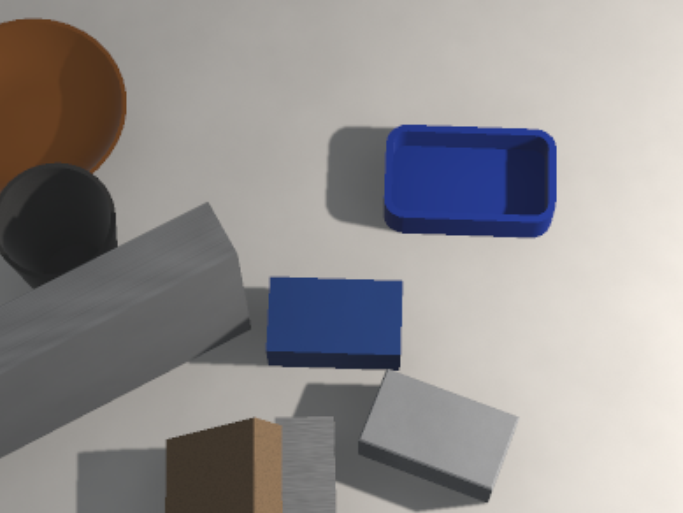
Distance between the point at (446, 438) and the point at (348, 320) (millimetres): 97 millimetres
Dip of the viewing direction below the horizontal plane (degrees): 69°
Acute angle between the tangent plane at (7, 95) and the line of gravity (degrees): 89°
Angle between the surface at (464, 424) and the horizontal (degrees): 0°
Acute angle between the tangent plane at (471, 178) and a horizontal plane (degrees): 0°
